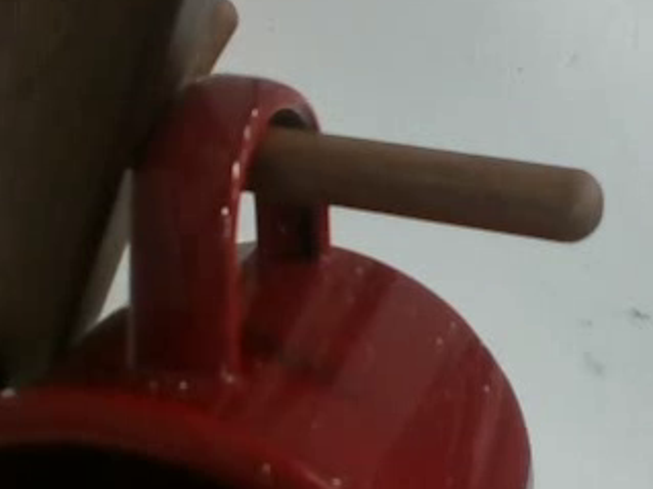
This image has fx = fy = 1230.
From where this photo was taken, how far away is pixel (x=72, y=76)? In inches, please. 6.1 inches
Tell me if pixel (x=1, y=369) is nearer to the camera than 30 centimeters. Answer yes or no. Yes
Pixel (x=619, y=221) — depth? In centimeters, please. 58.6 centimeters
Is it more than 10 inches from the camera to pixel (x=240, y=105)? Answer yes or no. No
